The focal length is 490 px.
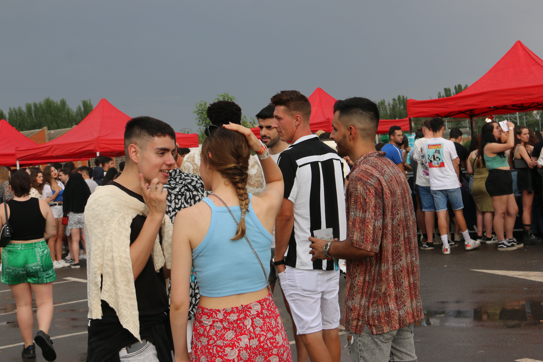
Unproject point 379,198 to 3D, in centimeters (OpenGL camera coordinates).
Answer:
(59, -10, -266)

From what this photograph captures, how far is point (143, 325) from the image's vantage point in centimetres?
244

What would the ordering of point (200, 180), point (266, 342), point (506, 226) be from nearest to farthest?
1. point (266, 342)
2. point (200, 180)
3. point (506, 226)

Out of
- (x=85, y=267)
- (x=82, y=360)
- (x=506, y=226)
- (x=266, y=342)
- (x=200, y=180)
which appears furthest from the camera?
(x=85, y=267)

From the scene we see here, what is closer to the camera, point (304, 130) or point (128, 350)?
point (128, 350)

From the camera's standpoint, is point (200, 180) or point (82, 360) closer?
point (200, 180)

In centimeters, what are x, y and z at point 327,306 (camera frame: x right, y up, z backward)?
(44, -98, -385)

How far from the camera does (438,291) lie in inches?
261

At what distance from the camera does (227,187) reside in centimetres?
236

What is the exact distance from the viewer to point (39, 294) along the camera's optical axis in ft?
17.9

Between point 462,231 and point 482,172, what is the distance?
1.27 m

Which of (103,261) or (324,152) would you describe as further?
(324,152)

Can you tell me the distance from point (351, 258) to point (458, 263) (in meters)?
6.10

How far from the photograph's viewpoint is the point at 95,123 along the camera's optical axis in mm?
13967

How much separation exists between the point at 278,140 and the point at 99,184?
31.2 feet

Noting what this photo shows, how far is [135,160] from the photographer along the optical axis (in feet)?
8.48

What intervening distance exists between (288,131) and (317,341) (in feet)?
5.50

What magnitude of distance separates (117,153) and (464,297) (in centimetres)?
1217

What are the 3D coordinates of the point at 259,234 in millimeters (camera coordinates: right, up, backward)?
(-58, -255, -2353)

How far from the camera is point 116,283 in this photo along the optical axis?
90.6 inches

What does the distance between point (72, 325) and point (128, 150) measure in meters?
4.80

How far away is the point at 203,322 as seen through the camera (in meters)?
2.23
